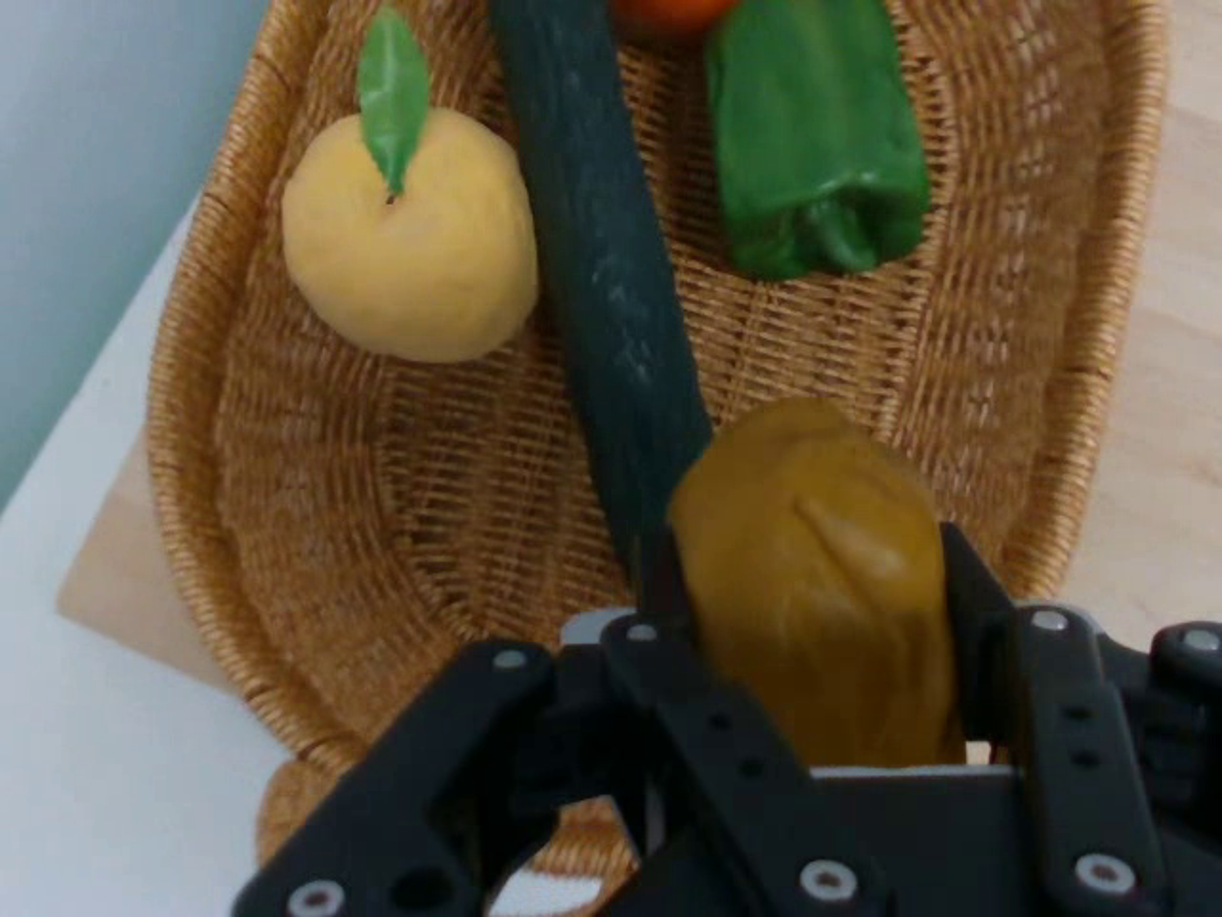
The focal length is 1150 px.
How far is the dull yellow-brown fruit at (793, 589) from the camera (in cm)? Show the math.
True span: about 3.7 cm
Edge pixels: (691, 600), (944, 573)
Span in pixels = sqrt((944 - 691)^2 + (600 - 573)^2) = 254 px
Depth = focal length * true span / span in pixels = 1150 * 3.7 / 254 = 16.8 cm
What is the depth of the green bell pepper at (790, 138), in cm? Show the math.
True span: about 5.9 cm
Edge pixels: (715, 146), (916, 125)
Span in pixels = sqrt((916 - 715)^2 + (146 - 125)^2) = 202 px
Depth = focal length * true span / span in pixels = 1150 * 5.9 / 202 = 33.6 cm
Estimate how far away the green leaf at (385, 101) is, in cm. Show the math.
True span: about 2.0 cm
Edge pixels: (359, 101), (428, 101)
Span in pixels = 428 - 359 = 69 px
Depth = focal length * true span / span in pixels = 1150 * 2.0 / 69 = 33.3 cm
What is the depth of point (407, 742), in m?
0.13
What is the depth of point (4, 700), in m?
0.39
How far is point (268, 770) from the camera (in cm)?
38.2
